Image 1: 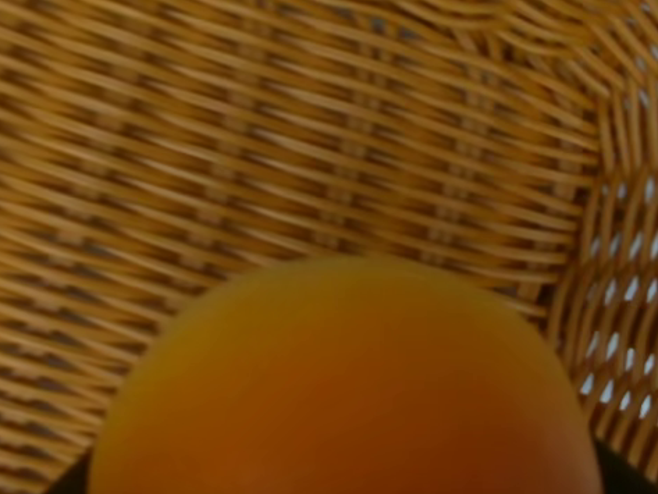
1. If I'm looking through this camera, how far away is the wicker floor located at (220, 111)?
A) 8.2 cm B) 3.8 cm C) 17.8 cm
C)
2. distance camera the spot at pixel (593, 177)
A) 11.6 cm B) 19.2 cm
B)
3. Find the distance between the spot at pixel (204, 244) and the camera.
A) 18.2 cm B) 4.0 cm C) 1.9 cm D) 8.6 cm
A)
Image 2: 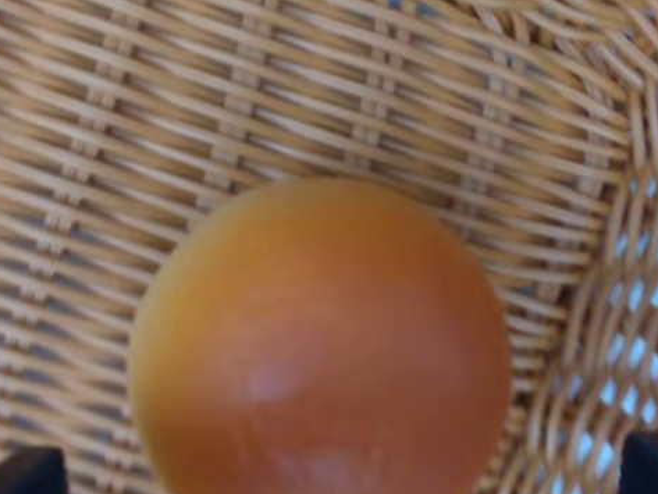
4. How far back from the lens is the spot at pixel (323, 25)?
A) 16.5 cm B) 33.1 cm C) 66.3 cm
A)
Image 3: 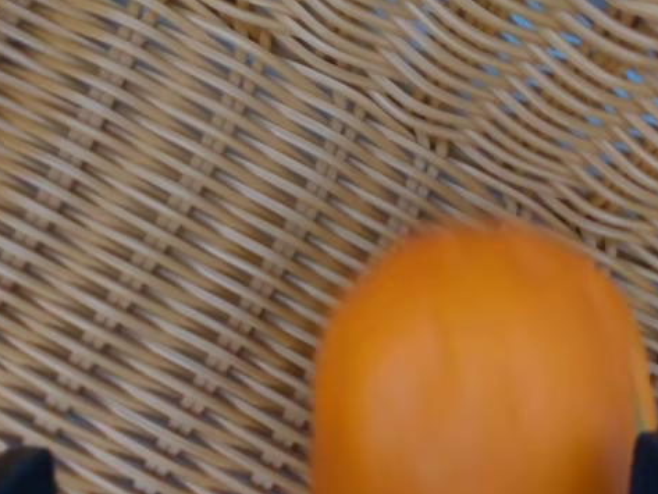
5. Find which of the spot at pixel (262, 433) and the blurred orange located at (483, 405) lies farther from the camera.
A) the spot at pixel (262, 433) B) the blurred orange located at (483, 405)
A)
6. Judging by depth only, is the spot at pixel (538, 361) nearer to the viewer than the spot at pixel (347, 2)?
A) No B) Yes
B)
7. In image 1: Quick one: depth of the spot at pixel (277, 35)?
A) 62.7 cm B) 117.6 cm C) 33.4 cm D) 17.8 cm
D)
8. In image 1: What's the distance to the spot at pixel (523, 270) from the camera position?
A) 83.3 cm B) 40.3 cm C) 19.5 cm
C)
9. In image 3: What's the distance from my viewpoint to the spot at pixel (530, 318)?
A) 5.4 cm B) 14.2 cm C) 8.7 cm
B)
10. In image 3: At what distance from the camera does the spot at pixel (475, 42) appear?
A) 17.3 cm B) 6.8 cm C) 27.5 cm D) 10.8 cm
A)
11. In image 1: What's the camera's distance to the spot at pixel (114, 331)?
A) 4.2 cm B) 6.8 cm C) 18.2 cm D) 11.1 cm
C)
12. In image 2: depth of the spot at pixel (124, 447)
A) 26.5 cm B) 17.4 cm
B)
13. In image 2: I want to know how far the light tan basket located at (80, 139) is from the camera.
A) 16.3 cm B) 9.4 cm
A)
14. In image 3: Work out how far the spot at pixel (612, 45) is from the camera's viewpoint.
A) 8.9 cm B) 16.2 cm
B)
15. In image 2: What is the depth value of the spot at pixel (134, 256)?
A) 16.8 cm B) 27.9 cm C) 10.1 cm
A)
